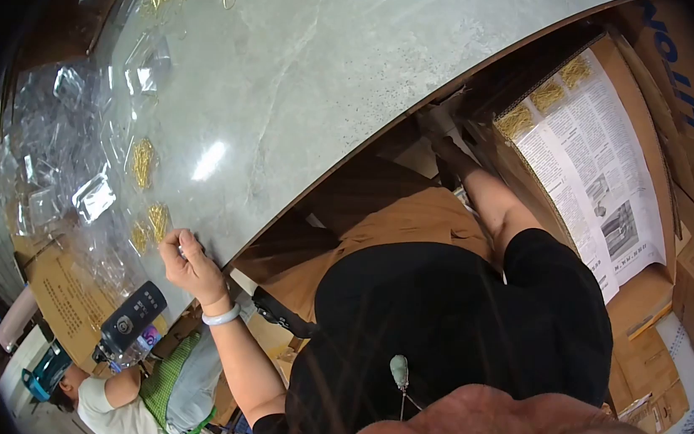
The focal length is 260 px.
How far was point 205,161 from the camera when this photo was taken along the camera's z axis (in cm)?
25.6

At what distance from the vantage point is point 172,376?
601mm

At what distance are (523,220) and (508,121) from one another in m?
0.169

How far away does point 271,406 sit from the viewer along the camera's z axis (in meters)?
0.293

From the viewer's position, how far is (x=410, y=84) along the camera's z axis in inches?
7.05

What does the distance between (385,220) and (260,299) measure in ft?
1.534

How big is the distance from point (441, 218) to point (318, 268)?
0.233 m

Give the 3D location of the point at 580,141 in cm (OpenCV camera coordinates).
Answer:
(41.5, -15.0, 30.8)

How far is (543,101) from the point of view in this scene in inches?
12.05

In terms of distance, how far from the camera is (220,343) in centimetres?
30.3

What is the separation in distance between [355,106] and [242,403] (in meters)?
0.411

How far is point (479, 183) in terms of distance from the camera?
40.9 centimetres

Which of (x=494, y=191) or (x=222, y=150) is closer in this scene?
(x=222, y=150)

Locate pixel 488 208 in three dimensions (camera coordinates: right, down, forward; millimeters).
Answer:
(231, -17, 380)

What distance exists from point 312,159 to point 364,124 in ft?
0.183

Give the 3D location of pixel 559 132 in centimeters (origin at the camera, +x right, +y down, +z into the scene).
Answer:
(36.3, -15.8, 32.0)

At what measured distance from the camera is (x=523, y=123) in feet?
1.110

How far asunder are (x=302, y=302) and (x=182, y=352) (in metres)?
0.636

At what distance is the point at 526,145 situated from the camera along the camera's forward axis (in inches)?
13.78
